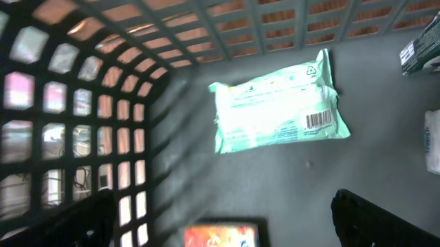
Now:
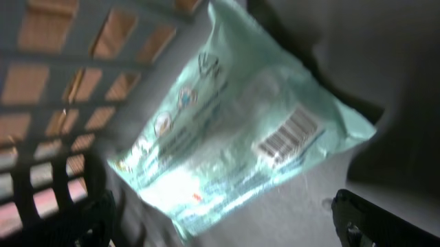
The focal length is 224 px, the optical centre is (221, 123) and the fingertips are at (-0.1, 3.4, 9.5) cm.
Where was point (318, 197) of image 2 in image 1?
[308, 157]
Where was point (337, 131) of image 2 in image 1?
[335, 128]
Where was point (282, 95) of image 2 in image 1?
[327, 101]
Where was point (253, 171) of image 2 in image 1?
[294, 126]
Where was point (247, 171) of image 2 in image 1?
[291, 125]
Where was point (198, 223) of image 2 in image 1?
[241, 143]
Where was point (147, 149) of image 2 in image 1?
[253, 89]
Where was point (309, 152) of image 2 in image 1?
[321, 130]
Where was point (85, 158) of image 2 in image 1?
[164, 74]
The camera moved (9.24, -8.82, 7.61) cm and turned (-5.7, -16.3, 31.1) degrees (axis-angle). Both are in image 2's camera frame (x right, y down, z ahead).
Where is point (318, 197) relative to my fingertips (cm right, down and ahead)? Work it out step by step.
Same point in image 1: (308, 157)
Lens distortion: small
Without the rotation = (308, 157) rotated by (5.7, 16.3, -31.1) degrees = (390, 62)
Disparity in y = 62 − 197 = -135 px
Pixels from centre = 62 − 123 = -61 px
Depth = (focal length × move down − pixels from centre × move ahead) ÷ disparity = (224 × (-8.82) − (-61) × 7.61) ÷ (-135) = (-1975.68 − (-464.21)) ÷ (-135) = -1511.47 ÷ (-135) = 11.2 cm
Right of the camera = (x − centre x) × depth ÷ focal length = (318 − 221) × 11.2 ÷ 224 = 4.8 cm
Down from the camera = (y − centre y) × depth ÷ focal length = (197 − 123) × 11.2 ÷ 224 = 3.7 cm
From the fingertips = (right, down, depth) − fingertips = (4.8, 3.7, 11.2) − (-0.1, 3.4, 9.5) = (4.9, 0.3, 1.7) cm
Would the fingertips close on that exact spot? no
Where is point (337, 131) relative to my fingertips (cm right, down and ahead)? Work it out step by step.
Same point in image 1: (335, 128)
Lens distortion: small
Without the rotation = (335, 128) rotated by (5.7, 16.3, -31.1) degrees = (406, 12)
Disparity in y = 12 − 131 = -119 px
Pixels from centre = 12 − 123 = -111 px
Depth = (focal length × move down − pixels from centre × move ahead) ÷ disparity = (224 × (-8.82) − (-111) × 7.61) ÷ (-119) = (-1975.68 − (-844.71)) ÷ (-119) = -1130.97 ÷ (-119) = 9.5 cm
Right of the camera = (x − centre x) × depth ÷ focal length = (337 − 221) × 9.5 ÷ 224 = 4.9 cm
Down from the camera = (y − centre y) × depth ÷ focal length = (131 − 123) × 9.5 ÷ 224 = 0.3 cm
From the fingertips = (right, down, depth) − fingertips = (4.9, 0.3, 9.5) − (-0.1, 3.4, 9.5) = (5.0, -3.1, 0.0) cm
Would the fingertips close on that exact spot? no
